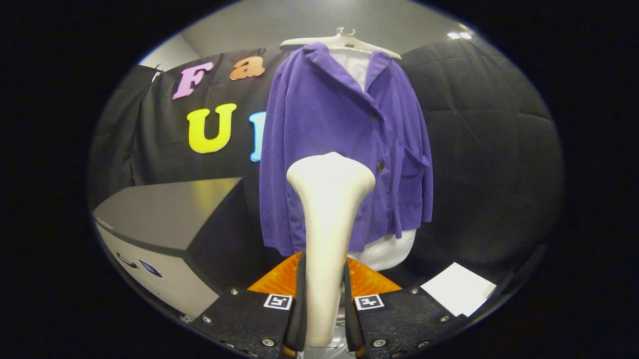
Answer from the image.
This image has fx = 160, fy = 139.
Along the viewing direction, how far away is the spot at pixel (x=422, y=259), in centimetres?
Its depth is about 74.3cm.

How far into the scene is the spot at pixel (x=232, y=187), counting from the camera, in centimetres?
It's about 28.4cm away.

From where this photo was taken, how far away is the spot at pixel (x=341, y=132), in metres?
Roughly 0.315m from the viewpoint.

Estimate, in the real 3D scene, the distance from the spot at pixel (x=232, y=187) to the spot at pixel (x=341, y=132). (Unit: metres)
Roughly 0.250m.

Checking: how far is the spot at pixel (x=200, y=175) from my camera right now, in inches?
About 27.4in from the camera.

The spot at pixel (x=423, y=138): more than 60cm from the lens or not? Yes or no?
No

